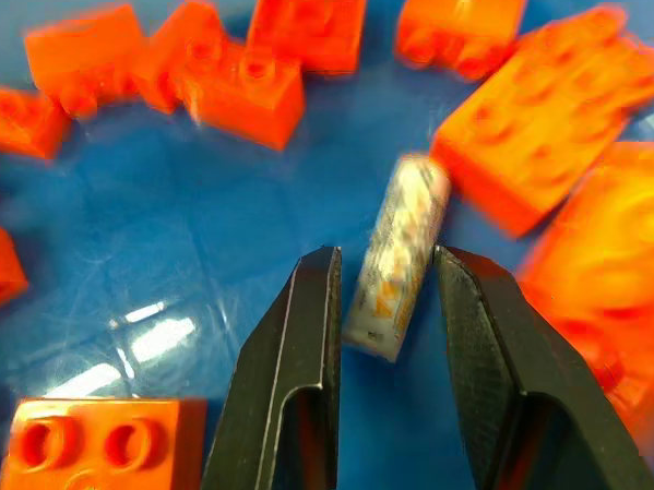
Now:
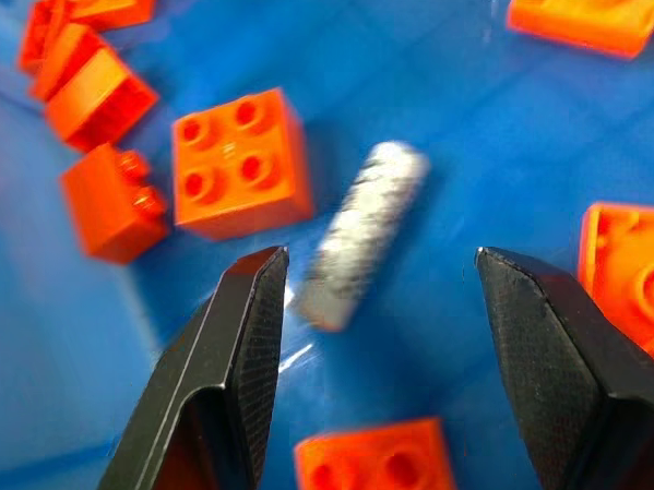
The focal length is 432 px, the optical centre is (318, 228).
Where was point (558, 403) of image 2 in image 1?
on the gripper
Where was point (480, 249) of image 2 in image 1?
on the gripper
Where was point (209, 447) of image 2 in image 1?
on the gripper
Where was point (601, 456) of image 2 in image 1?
on the gripper
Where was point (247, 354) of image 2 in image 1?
on the gripper
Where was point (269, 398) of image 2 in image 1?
on the gripper
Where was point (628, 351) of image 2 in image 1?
on the gripper
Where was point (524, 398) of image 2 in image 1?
on the gripper
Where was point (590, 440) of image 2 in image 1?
on the gripper
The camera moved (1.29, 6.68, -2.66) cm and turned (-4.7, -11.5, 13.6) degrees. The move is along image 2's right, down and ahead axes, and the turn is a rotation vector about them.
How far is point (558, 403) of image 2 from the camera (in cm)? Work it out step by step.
Match in image 1: it moves with the camera, so can't triangulate
Depth ≈ 6.7 cm
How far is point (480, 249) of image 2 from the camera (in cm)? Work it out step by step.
Match in image 1: it moves with the camera, so can't triangulate
Depth ≈ 9.9 cm
